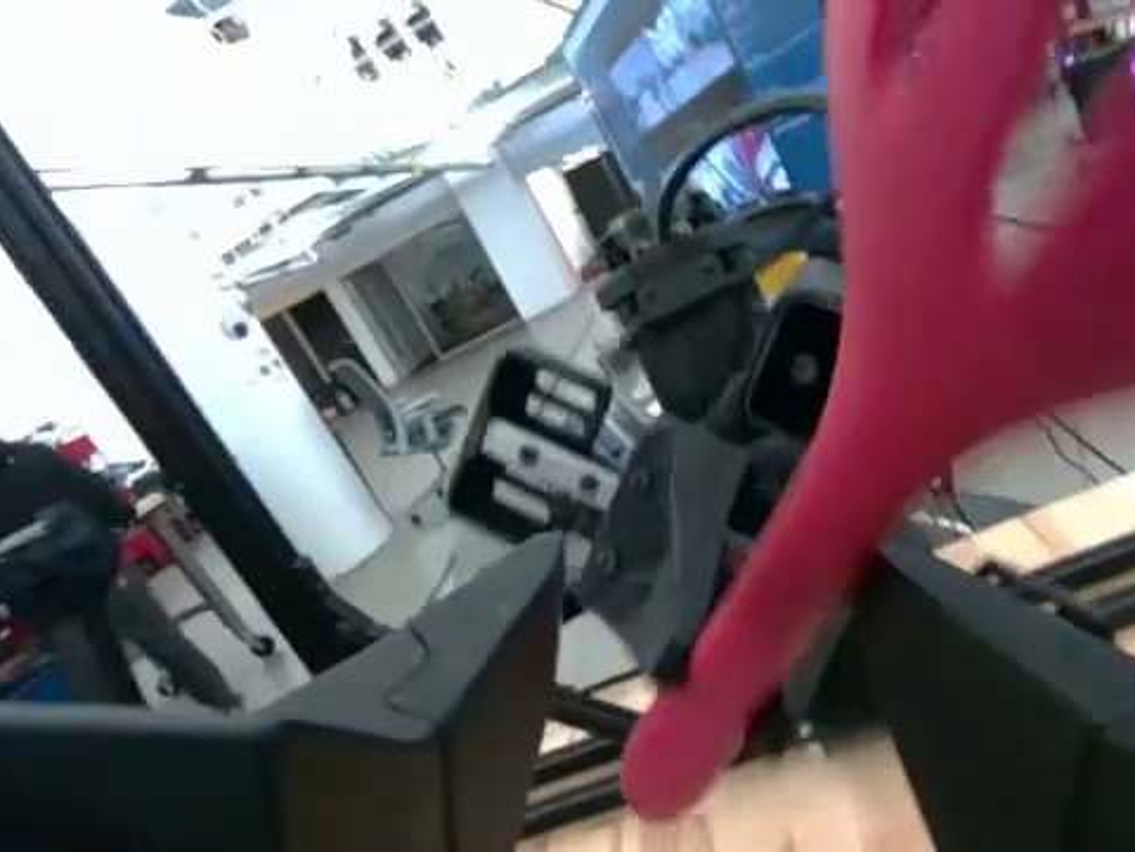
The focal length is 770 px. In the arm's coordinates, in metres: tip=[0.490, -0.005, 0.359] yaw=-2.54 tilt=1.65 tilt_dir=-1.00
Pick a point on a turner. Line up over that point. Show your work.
Turner: pixel (828, 545)
Spot straight below the gripper: below the picture
Offset right in the picture: about 0.016 m
Offset up in the picture: about 0.000 m
Picture right, in the arm's axes = (cos(yaw), sin(yaw)) = (cos(-2.54), sin(-2.54)) = (-0.824, -0.566)
Picture up, in the arm's axes = (-sin(yaw), cos(yaw)) = (0.566, -0.824)
Move = offset right * picture right + offset up * picture up = 0.016 * (-0.824, -0.566) + 0.000 * (0.566, -0.824) = (-0.013, -0.009) m
Goal = tip + move = (0.490, -0.005) + (-0.013, -0.009) = (0.477, -0.014) m
Length of the move = sqrt((-0.013)^2 + (-0.009)^2) = 0.016 m
Lined up to begin with (within 0.02 m)? 0.016 < 0.02, so yes
